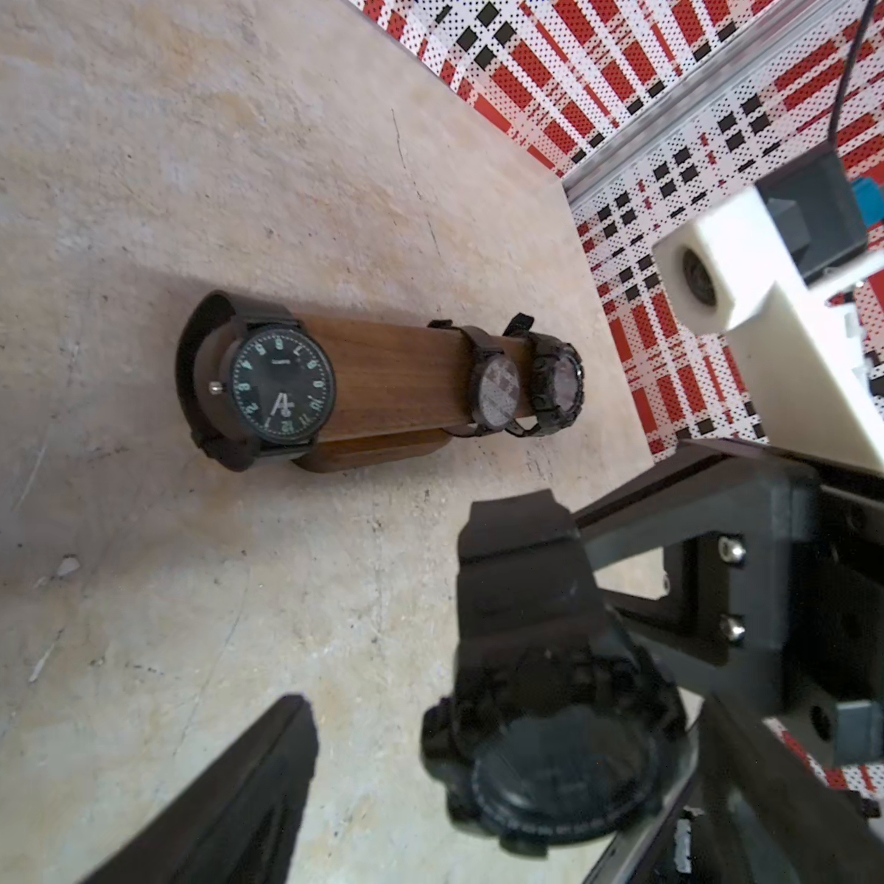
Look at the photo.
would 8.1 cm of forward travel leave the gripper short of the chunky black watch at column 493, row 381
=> Yes
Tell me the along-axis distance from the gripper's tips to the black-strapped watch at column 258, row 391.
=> Around 9.8 cm
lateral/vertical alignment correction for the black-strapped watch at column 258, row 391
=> 8.5 cm left; 2.4 cm up
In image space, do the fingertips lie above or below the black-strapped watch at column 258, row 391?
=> Below
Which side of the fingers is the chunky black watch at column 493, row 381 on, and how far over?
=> 0.5 cm left
